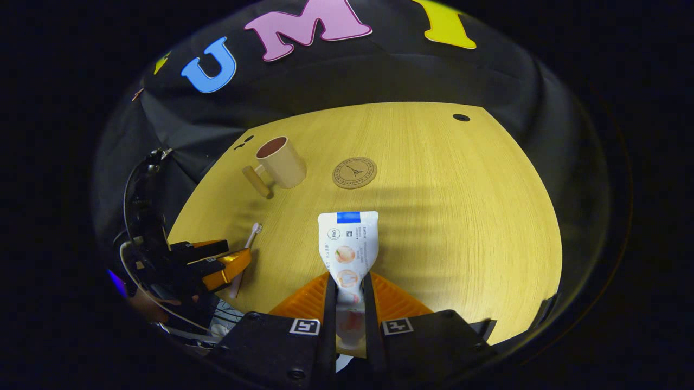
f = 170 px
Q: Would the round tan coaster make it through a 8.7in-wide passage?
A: yes
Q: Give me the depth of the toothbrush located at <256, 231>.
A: Its depth is about 12.2in.
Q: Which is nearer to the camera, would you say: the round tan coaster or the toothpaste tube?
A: That would be the toothpaste tube.
